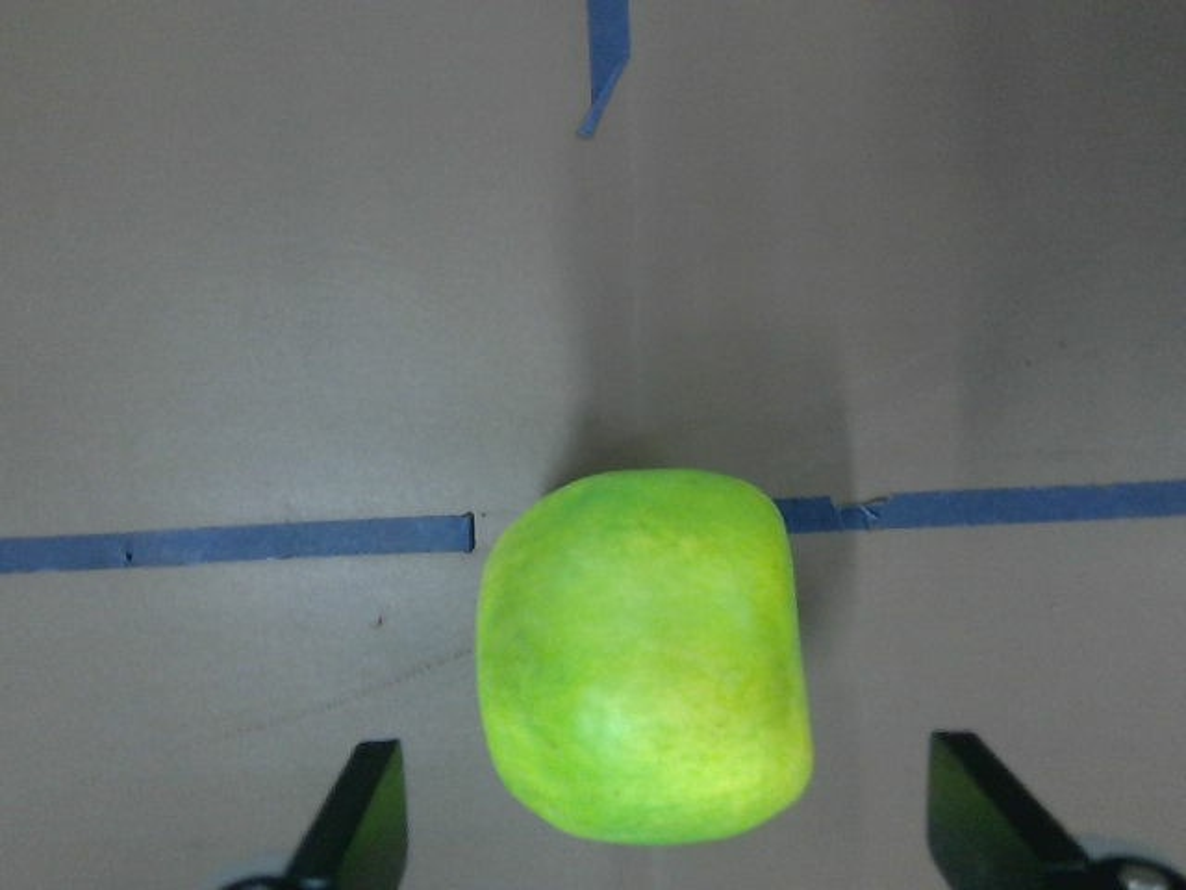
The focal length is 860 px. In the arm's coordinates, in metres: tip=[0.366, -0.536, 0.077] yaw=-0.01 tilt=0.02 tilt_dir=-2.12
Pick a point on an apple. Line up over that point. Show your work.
Apple: at (643, 694)
Where the gripper would land: (659, 747)
Gap right in the image: about -0.003 m
Gap up in the image: about 0.010 m
Image right, in the arm's axes = (cos(yaw), sin(yaw)) = (cos(-0.01), sin(-0.01)) = (1.000, -0.010)
Image up, in the arm's axes = (-sin(yaw), cos(yaw)) = (0.010, 1.000)
Move = gap right * image right + gap up * image up = -0.003 * (1.000, -0.010) + 0.010 * (0.010, 1.000) = (-0.003, 0.010) m
Goal = tip + move = (0.366, -0.536) + (-0.003, 0.010) = (0.363, -0.526) m
Length of the move = sqrt((-0.003)^2 + 0.010^2) = 0.010 m
Lined up already (within 0.02 m)? 0.010 < 0.02, so yes
